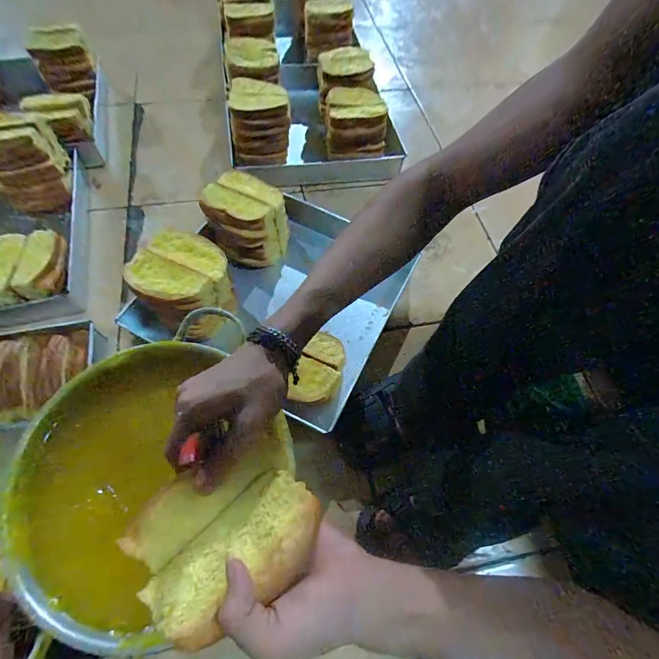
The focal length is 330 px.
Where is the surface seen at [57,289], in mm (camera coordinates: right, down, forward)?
(-483, -69, 570)

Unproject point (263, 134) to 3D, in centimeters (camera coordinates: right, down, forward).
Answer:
(-14.7, -42.3, 75.1)

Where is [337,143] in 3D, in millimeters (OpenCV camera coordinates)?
(13, -418, 789)

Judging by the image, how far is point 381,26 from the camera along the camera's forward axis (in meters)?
1.271

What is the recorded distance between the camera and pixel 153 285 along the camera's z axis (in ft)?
1.584

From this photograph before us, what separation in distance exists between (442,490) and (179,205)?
79.0cm

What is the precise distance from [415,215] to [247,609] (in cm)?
34.1

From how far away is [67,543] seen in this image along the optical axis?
304mm

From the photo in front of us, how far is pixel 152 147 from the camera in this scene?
0.872 m

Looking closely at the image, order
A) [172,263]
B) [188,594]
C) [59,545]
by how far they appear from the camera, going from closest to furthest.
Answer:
[188,594], [59,545], [172,263]

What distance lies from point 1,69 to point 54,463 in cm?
113.9

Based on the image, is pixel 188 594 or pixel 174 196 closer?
pixel 188 594

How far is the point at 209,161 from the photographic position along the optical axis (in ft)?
2.802

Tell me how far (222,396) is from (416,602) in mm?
203

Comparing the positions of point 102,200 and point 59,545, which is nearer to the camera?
point 59,545

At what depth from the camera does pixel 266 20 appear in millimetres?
980

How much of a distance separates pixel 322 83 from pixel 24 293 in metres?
0.795

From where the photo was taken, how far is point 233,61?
0.795m

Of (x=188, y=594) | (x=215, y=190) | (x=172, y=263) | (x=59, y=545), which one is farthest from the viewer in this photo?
(x=215, y=190)

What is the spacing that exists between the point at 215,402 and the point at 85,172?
0.824 meters

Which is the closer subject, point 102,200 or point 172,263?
point 172,263

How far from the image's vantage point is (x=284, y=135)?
30.93 inches

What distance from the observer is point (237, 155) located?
77.1 cm
